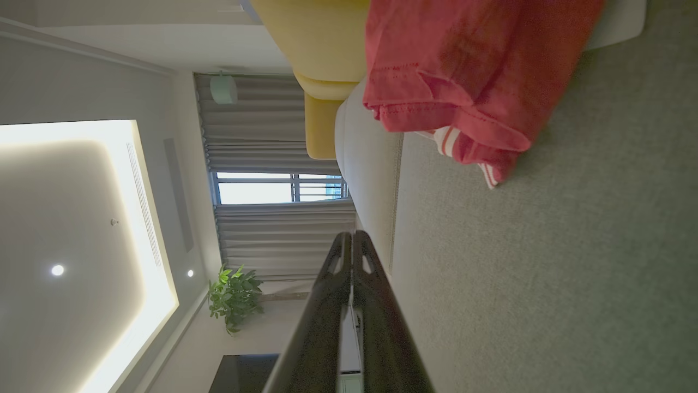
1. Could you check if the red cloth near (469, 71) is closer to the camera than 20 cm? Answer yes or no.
Yes.
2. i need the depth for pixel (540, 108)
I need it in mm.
Depth: 111 mm.
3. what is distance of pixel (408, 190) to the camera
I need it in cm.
That's 35 cm.
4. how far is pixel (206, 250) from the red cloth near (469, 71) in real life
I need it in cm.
approx 434 cm
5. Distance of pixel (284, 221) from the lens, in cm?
Roughly 399 cm from the viewpoint.
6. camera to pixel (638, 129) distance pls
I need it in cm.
Depth: 9 cm.
